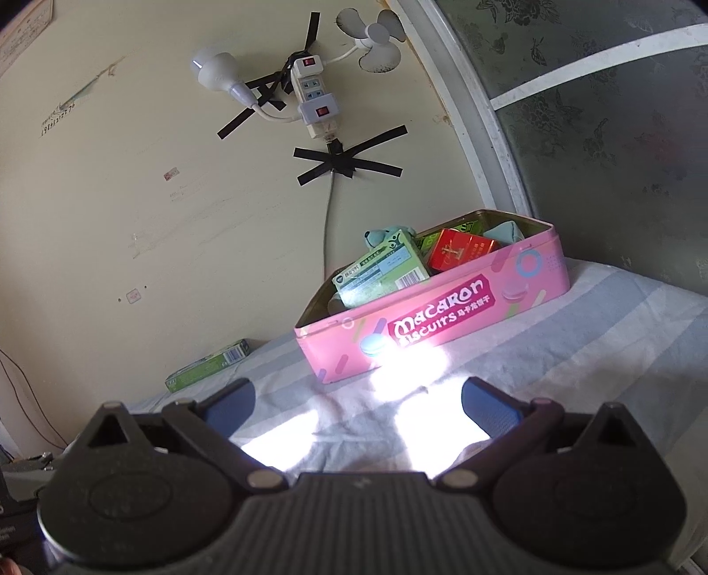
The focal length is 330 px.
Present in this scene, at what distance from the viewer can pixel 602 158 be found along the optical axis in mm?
347

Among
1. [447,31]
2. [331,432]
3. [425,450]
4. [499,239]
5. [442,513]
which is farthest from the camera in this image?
[447,31]

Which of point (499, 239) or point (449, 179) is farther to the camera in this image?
point (449, 179)

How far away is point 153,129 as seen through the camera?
1.616ft

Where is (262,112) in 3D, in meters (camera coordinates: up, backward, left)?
(0.328, -0.475, 0.170)

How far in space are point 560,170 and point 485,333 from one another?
361 millimetres

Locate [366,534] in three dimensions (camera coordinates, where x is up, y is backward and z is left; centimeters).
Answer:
(-3.6, -4.3, -0.1)

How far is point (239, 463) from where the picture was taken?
61 mm

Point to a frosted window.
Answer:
(620, 133)

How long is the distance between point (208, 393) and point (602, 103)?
2.437ft

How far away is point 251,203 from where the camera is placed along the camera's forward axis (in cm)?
57.3

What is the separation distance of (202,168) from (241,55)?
255mm

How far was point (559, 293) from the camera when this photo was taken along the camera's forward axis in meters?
0.298

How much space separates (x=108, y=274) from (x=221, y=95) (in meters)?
0.436

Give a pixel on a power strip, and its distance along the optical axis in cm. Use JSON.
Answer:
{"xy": [317, 102], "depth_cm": 48.7}

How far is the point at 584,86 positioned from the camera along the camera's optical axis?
29.9 centimetres

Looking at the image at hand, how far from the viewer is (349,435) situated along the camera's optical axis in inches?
10.20

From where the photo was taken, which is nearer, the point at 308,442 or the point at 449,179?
the point at 308,442

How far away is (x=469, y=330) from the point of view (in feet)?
1.047
